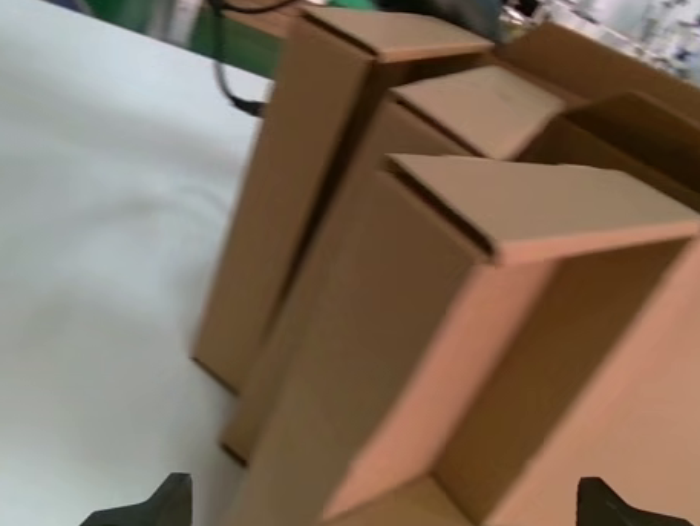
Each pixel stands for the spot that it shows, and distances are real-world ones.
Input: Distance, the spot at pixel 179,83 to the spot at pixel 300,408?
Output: 601 mm
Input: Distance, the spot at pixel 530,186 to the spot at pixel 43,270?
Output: 347 mm
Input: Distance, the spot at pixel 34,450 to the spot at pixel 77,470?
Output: 25 mm
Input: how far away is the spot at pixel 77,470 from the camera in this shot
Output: 324 mm
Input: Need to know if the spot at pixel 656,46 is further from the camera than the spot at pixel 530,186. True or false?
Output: True
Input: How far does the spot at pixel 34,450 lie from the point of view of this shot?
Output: 322 mm
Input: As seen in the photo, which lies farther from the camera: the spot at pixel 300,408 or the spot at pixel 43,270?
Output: The spot at pixel 43,270
